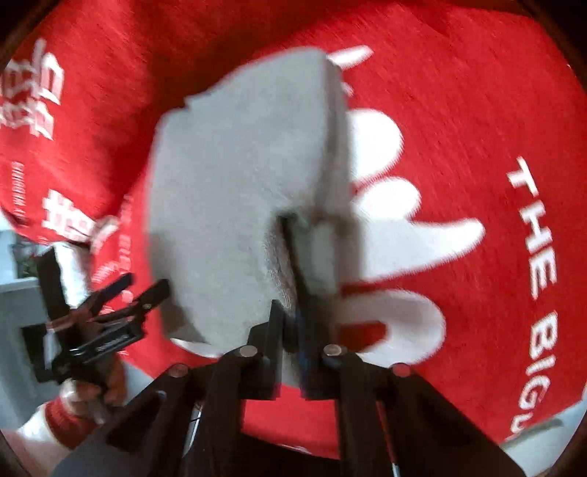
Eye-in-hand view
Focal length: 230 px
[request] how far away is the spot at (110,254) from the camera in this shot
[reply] About 53.0 centimeters from the camera.
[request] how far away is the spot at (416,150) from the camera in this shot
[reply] About 12.9 centimeters from the camera.
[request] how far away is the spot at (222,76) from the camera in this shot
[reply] About 23.1 centimeters from the camera.
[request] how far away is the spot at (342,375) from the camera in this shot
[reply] About 6.6 centimeters from the camera.
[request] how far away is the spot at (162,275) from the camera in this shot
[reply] About 20.5 centimeters from the camera.
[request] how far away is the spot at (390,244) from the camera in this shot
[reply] About 13.7 centimeters from the camera.
